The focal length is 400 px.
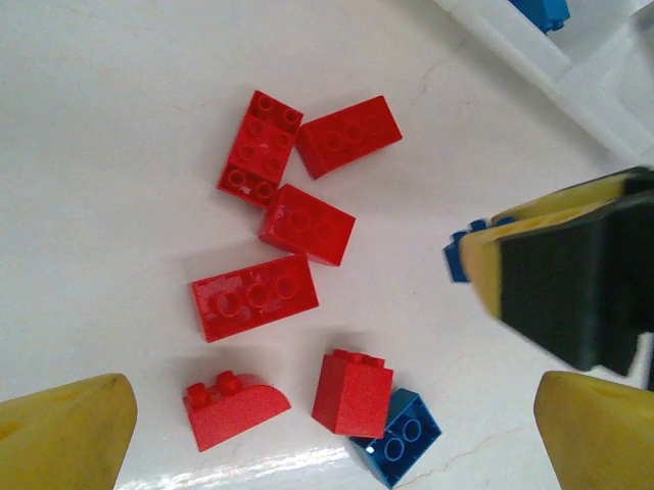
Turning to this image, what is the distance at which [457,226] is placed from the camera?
11.96 inches

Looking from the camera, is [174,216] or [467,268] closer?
[467,268]

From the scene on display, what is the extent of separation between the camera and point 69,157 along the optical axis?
202mm

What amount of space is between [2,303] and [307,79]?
0.209 m

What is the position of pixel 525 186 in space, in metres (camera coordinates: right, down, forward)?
(0.169, -0.050, 0.340)

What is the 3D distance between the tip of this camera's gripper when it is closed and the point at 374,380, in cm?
14.0

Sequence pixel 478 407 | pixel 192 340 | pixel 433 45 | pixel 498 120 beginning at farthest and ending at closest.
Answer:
pixel 498 120, pixel 433 45, pixel 478 407, pixel 192 340

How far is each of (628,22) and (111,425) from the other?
0.395 m

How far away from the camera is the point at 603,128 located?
1.118 feet

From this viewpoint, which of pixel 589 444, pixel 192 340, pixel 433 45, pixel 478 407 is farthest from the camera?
pixel 433 45

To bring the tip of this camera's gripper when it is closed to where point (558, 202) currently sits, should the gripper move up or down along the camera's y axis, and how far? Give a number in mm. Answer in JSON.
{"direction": "up", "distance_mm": 54}

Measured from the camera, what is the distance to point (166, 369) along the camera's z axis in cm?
21.0

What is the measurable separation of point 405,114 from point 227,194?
0.480 feet

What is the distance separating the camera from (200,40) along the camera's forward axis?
0.777 feet

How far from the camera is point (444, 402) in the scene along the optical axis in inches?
11.07

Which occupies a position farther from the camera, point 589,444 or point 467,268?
point 467,268

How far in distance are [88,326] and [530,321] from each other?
20.2 centimetres

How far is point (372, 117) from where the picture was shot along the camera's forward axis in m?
0.256

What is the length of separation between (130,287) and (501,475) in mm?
289

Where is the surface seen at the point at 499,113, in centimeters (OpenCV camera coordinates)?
(14.5, -11.0, 33.7)

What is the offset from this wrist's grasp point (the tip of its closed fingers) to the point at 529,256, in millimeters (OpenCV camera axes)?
(72, -30, 52)

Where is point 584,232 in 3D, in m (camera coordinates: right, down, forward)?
(0.083, -0.004, 0.129)

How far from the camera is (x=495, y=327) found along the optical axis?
30.9cm

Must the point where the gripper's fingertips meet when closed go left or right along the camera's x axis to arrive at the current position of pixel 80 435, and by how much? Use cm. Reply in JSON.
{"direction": "left", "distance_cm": 4.9}

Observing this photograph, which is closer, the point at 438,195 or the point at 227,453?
the point at 227,453

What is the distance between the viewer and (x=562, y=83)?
31.8 centimetres

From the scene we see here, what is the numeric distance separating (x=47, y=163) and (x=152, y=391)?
0.126 metres
